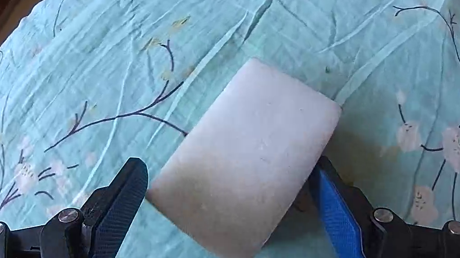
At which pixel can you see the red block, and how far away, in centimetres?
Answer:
Red block not found.
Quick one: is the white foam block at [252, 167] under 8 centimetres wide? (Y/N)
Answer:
Y.
